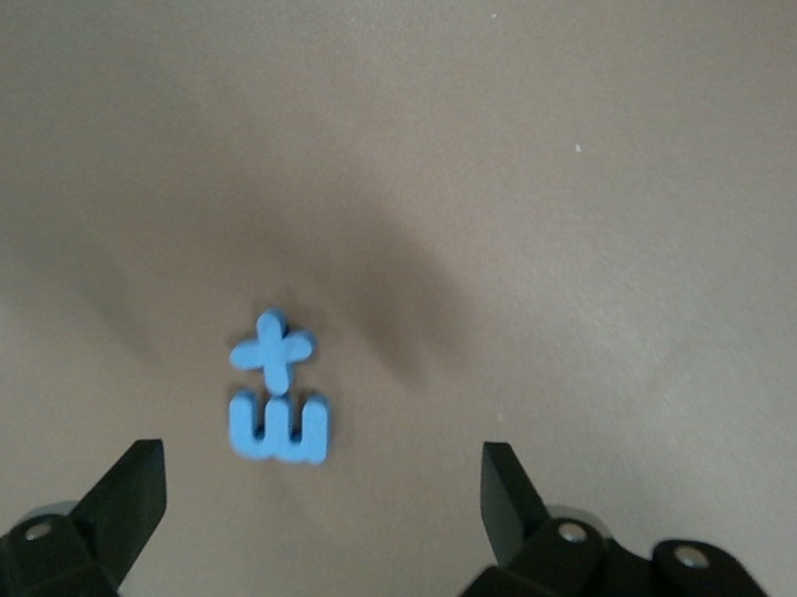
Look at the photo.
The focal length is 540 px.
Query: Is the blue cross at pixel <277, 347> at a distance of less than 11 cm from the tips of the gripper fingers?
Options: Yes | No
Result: Yes
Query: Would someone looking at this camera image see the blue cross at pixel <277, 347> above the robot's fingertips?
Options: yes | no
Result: yes
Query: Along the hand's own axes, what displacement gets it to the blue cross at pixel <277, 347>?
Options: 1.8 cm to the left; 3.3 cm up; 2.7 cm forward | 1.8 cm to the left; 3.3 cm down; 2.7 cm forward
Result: 1.8 cm to the left; 3.3 cm up; 2.7 cm forward
